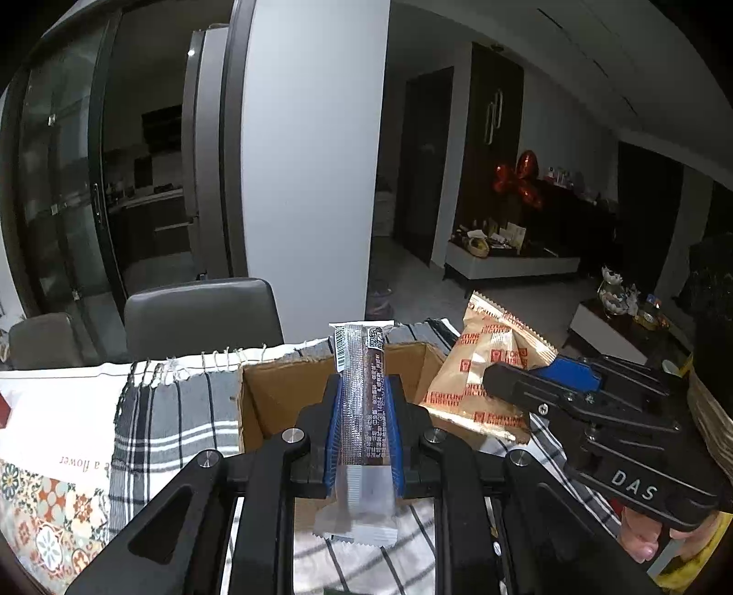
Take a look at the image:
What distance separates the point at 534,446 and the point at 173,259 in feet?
10.741

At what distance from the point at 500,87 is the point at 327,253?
2182 millimetres

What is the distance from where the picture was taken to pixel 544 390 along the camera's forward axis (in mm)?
105

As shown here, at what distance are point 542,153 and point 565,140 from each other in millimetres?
531

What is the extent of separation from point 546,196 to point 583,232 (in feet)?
3.487

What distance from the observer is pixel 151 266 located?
239.3cm

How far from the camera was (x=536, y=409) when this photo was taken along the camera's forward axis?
0.334 ft

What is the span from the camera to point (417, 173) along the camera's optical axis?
2.750 metres

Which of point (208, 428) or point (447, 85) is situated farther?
point (447, 85)

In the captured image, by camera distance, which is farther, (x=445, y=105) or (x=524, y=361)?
(x=445, y=105)

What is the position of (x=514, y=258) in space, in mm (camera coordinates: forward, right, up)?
(2251, 1366, 478)

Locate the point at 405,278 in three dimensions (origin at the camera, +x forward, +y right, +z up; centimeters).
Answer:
(257.0, 39.2, 30.7)

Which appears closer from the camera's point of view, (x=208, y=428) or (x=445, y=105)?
(x=208, y=428)

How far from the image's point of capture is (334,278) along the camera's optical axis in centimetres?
138.5

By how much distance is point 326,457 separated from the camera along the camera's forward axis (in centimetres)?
7.3

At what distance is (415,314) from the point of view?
80.69 inches

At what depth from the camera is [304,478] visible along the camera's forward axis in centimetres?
6.6
